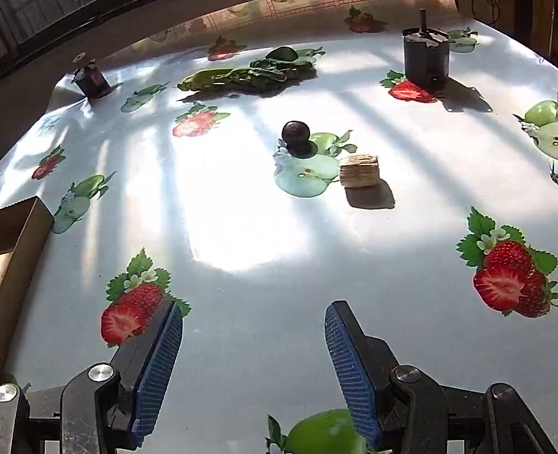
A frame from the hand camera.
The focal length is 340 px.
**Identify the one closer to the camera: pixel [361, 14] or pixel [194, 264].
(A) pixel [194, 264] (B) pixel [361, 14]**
(A)

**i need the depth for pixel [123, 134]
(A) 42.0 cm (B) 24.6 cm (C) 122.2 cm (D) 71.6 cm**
(A)

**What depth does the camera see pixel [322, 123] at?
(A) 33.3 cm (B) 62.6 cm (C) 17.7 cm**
(A)

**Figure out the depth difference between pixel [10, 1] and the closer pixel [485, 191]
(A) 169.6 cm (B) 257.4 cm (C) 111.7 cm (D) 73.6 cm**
(D)

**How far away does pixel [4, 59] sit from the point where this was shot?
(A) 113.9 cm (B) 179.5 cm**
(A)

